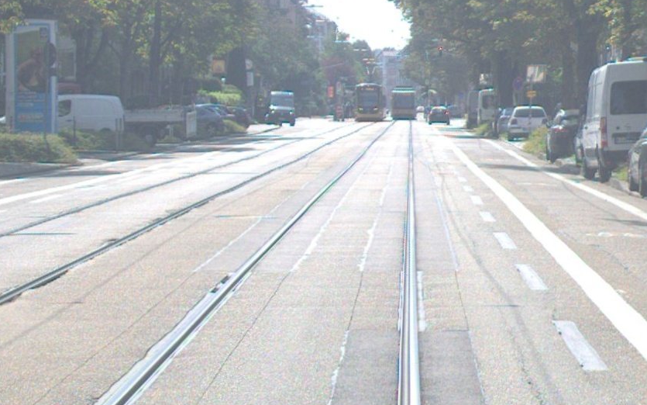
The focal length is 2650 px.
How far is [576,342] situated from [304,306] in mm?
3028

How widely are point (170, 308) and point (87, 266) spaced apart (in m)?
4.78

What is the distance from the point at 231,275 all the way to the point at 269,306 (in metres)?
3.43

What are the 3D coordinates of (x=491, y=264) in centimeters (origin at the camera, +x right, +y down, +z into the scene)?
(151, 55, 2376)

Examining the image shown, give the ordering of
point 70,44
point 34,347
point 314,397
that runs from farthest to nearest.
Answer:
point 70,44
point 34,347
point 314,397

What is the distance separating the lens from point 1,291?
67.0ft

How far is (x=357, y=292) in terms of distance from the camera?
66.6ft

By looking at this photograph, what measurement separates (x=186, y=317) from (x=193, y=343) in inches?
67.5

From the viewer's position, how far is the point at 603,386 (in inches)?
551

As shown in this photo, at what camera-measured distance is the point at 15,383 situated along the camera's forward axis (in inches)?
552

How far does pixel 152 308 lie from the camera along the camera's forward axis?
734 inches

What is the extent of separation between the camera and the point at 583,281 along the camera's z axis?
2174 centimetres

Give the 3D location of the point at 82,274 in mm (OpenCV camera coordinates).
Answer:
(-2047, 605, 22770)

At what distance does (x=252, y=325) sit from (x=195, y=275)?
15.4ft

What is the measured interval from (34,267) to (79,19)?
57.2m

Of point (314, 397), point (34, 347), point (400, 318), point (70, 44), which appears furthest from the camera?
point (70, 44)

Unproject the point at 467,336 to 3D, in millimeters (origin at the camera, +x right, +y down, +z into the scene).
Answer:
(903, 832, 16646)

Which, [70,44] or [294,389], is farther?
[70,44]

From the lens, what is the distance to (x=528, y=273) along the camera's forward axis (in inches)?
893

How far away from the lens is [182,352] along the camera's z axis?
51.5 ft

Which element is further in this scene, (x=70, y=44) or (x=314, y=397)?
(x=70, y=44)

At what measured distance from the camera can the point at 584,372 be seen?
47.9 feet

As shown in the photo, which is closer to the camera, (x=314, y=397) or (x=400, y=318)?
(x=314, y=397)
